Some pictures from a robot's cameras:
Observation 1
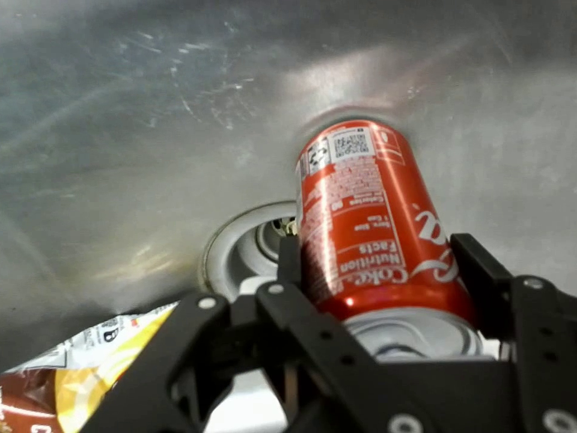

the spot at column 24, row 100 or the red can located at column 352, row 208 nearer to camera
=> The red can located at column 352, row 208
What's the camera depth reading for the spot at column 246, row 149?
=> 7.6 inches
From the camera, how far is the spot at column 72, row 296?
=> 9.6 inches
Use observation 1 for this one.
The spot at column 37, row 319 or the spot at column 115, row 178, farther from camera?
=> The spot at column 37, row 319
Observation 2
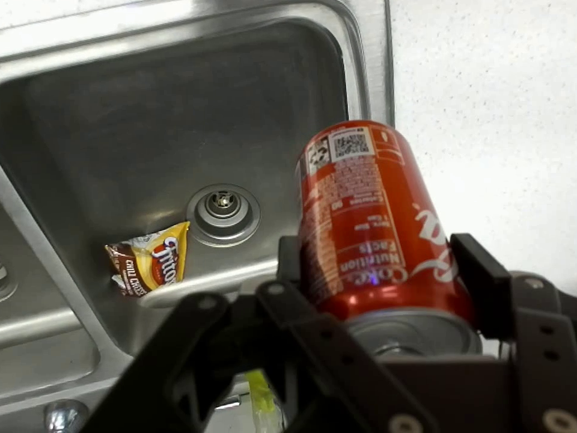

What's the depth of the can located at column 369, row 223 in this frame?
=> 5.6 inches
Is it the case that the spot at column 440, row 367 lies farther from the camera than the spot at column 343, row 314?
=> No
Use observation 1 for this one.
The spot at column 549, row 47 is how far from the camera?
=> 6.6 inches
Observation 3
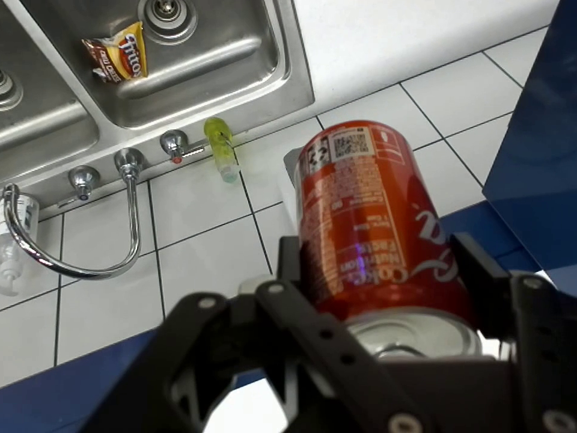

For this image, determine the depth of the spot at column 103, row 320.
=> 29.6 inches
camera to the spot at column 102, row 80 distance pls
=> 34.5 inches
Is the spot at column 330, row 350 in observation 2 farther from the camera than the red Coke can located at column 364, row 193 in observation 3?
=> No
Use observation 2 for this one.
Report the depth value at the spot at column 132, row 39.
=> 15.5 inches
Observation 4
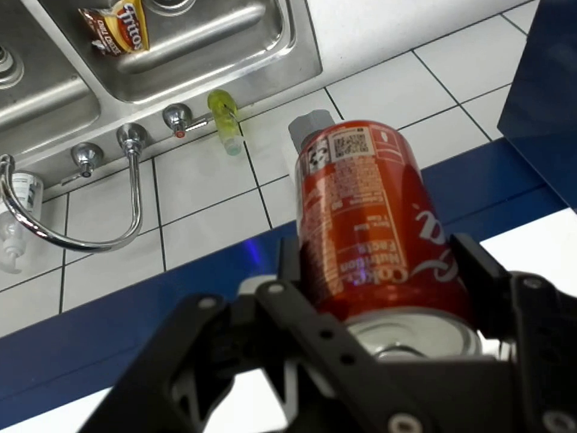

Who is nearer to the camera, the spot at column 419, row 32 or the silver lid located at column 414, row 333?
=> The silver lid located at column 414, row 333
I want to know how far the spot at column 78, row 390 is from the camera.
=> 11.5 inches
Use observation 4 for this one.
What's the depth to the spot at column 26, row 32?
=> 31.7 inches
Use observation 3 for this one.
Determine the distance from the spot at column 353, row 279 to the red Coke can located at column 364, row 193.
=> 1.3 inches
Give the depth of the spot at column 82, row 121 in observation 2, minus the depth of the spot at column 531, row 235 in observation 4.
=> 9.7 inches
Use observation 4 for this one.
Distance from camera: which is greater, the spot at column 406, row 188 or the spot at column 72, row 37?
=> The spot at column 72, row 37
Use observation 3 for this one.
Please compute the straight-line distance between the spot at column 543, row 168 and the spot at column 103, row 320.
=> 27.6 inches
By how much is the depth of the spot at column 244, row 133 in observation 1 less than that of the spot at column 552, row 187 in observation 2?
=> 15.4 inches
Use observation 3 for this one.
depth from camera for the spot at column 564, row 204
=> 11.1 inches
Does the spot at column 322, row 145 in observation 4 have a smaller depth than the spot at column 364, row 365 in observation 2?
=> No
